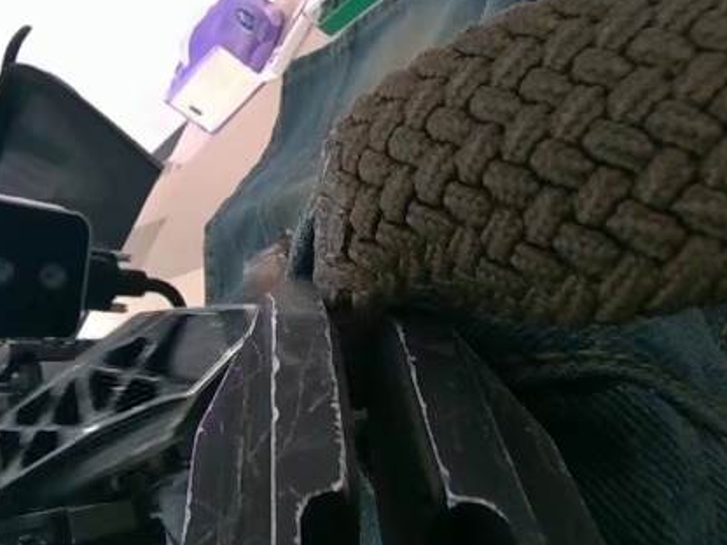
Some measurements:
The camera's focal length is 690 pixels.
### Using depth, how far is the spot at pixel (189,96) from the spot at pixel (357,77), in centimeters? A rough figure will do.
Looks like 28 cm.

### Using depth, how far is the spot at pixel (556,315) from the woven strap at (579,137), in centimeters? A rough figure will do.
Looks like 2 cm.

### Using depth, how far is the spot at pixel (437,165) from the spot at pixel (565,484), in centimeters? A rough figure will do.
Looks like 3 cm.

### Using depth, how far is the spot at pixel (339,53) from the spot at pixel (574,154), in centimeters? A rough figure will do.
Looks like 45 cm.

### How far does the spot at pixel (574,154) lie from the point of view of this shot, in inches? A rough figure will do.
3 in from the camera.

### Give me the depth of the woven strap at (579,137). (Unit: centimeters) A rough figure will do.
Approximately 7 cm.

